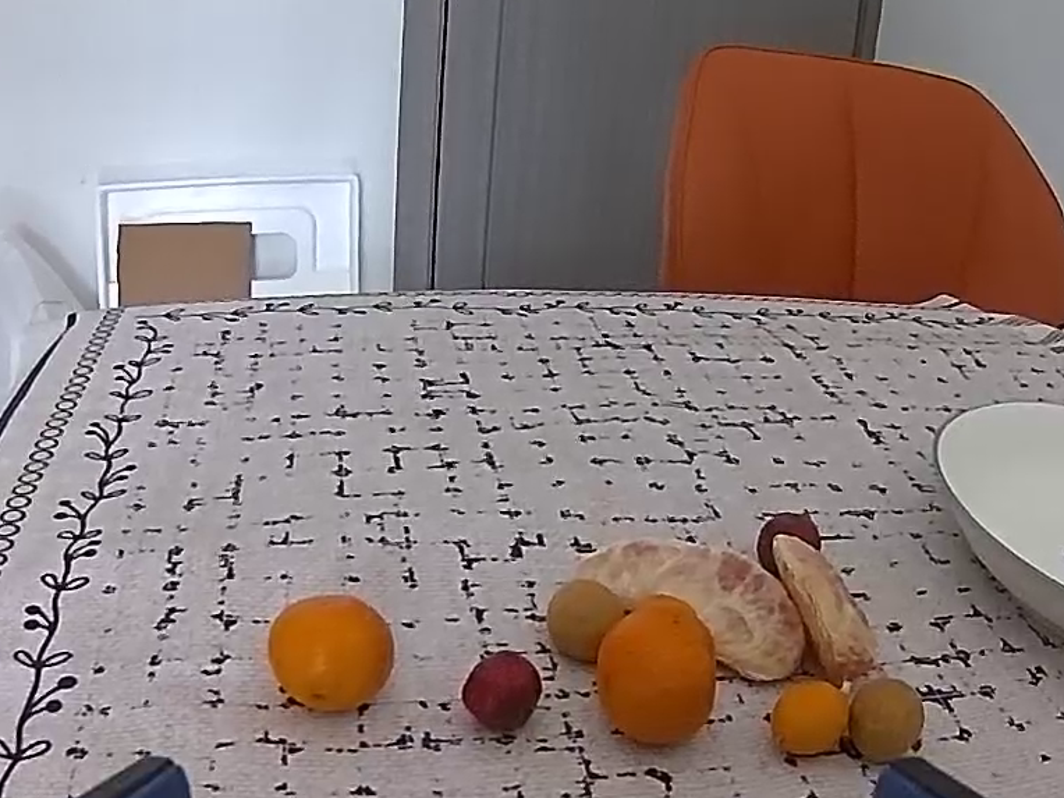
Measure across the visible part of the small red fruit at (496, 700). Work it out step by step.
Actual size ≈ 2.6 cm
Edges: (482, 730), (519, 654)
Size in pixels = sqrt((519 - 482)^2 + (730 - 654)^2) = 85 px
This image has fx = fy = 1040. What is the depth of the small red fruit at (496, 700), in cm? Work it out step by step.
Depth = focal length * actual size / size in pixels = 1040 * 2.6 / 85 = 31.8 cm
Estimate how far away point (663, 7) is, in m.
1.679
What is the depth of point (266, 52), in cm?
159.7
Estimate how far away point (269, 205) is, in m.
1.719
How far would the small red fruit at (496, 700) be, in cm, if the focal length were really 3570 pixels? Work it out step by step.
Depth = focal length * actual size / size in pixels = 3570 * 2.6 / 85 = 109.2 cm
